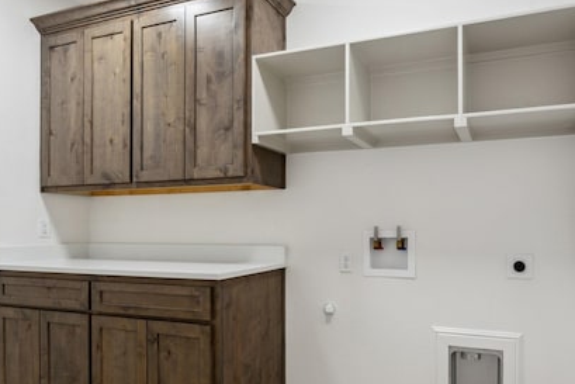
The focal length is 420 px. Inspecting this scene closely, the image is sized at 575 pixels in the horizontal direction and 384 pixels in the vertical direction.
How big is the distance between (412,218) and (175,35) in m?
1.66

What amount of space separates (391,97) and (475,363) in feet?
4.99

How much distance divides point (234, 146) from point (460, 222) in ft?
4.11

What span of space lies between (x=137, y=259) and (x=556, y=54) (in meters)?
2.82

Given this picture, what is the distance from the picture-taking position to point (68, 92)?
2.93 meters

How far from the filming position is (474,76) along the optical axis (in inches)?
82.7

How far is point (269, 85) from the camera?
2437 millimetres

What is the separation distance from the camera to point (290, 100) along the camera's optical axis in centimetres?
262

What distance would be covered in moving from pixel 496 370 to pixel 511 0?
1.92m

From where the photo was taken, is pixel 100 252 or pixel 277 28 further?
pixel 100 252

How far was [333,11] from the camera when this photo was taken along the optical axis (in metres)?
2.52

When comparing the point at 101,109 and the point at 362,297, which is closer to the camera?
the point at 362,297

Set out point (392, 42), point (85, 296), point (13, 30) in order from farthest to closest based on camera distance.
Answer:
point (13, 30)
point (85, 296)
point (392, 42)

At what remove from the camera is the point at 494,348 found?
6.37 feet

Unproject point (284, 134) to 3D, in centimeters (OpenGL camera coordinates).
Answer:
(0, 30, -223)

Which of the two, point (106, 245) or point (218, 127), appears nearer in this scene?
point (218, 127)

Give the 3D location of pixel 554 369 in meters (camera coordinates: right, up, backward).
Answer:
(1.30, -0.86, -1.83)

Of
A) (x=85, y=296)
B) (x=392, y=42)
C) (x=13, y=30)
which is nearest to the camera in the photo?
(x=392, y=42)

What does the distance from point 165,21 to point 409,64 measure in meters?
1.39

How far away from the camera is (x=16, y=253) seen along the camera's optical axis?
9.36 feet

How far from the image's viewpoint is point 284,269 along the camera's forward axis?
2554 mm

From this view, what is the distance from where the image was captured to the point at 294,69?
245 cm

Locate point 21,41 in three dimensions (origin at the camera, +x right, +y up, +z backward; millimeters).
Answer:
(-1641, 939, -3008)
